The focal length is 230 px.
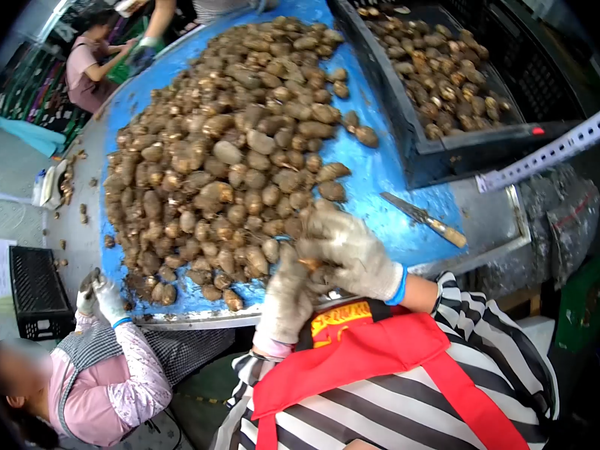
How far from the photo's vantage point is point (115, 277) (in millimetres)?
608

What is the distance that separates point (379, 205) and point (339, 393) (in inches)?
13.90

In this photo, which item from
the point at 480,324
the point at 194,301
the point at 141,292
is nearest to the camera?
the point at 480,324

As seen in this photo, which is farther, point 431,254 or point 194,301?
point 194,301

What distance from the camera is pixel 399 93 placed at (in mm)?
232

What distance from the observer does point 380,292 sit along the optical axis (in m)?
0.292

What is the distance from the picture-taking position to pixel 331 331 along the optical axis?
1.049 ft

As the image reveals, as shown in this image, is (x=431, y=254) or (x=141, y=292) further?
(x=141, y=292)

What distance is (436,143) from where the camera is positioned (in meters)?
0.217

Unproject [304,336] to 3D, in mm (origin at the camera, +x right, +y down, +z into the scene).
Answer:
(7, 180, 341)

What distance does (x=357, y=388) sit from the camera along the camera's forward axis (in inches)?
7.36

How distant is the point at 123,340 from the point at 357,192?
26.13 inches

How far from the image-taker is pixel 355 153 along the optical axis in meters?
0.461

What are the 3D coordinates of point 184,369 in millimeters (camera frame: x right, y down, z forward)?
(-362, 454, 551)

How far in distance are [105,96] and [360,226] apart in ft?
6.901

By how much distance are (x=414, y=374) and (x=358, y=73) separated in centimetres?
60.1

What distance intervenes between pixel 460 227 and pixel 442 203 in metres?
0.067

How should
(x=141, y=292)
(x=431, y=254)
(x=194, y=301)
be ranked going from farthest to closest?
(x=141, y=292) → (x=194, y=301) → (x=431, y=254)

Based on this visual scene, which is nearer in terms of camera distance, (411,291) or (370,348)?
(370,348)

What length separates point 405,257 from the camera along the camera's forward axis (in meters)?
0.424

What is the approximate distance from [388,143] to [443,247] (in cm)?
24.8

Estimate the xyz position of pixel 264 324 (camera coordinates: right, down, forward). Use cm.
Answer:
(-5.4, 15.1, 32.3)

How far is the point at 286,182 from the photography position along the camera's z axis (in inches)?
16.72
